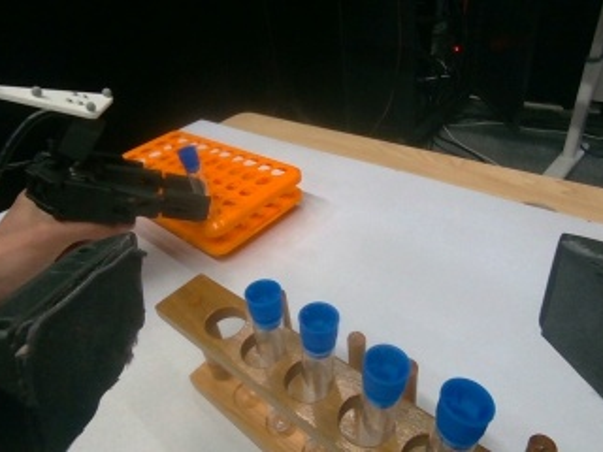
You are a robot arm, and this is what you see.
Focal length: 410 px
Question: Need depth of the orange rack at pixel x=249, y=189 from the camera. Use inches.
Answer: 16 inches.

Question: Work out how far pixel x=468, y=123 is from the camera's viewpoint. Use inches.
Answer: 79 inches.

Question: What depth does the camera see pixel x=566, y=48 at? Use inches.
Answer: 74 inches.

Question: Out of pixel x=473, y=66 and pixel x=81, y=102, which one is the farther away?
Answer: Pixel x=473, y=66.

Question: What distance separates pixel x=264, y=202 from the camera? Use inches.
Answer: 16 inches.

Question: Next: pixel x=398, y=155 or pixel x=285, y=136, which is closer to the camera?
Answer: Pixel x=398, y=155.

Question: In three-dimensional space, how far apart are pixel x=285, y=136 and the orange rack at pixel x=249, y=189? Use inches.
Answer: 11 inches.

